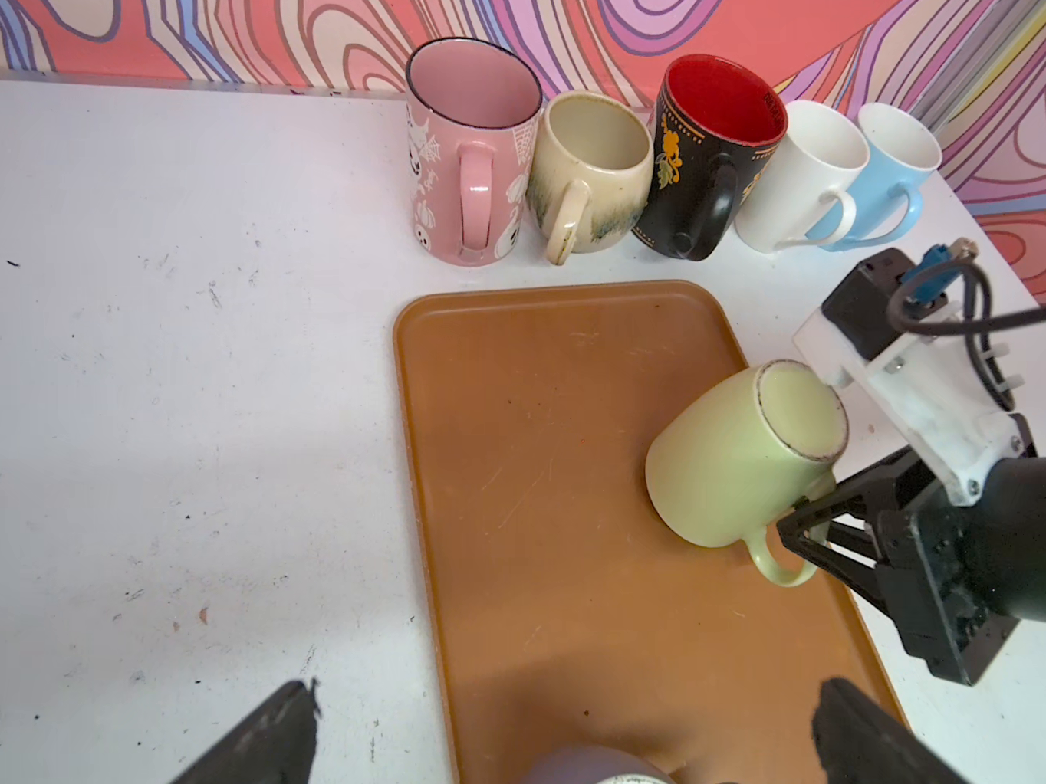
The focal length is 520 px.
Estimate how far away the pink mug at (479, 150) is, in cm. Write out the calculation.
Real size ≈ 8.1 cm
Edge pixels: (409, 153), (533, 149)
Size in pixels = sqrt((533 - 409)^2 + (153 - 149)^2) = 124 px
Depth = focal length * real size / size in pixels = 520 * 8.1 / 124 = 34.0 cm
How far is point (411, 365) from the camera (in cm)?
35.6
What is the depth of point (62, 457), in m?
0.286
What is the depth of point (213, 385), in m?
0.323
